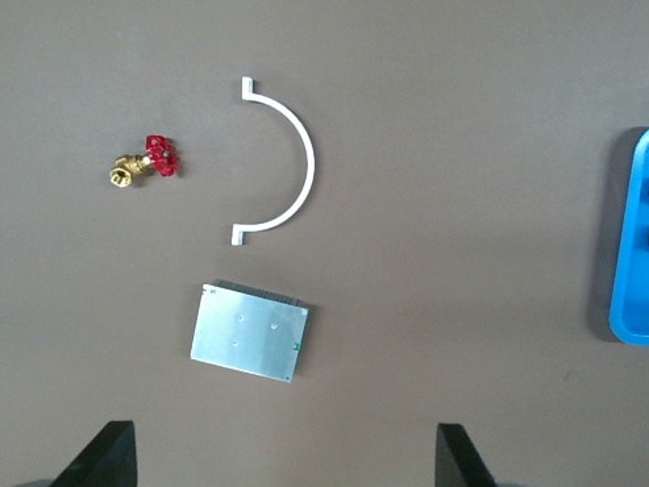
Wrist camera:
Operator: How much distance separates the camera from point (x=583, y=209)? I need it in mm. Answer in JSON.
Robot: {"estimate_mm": 624}
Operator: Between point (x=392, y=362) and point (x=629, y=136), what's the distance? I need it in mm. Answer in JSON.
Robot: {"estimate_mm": 396}
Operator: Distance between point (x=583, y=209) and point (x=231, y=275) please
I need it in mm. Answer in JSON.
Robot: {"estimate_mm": 443}
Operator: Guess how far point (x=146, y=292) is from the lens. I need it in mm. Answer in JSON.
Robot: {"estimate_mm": 654}
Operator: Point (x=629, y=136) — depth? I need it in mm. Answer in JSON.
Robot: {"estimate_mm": 610}
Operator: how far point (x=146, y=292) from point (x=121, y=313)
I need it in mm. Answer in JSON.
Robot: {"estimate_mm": 45}
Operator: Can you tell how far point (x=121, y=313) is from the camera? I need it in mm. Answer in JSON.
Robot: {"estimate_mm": 659}
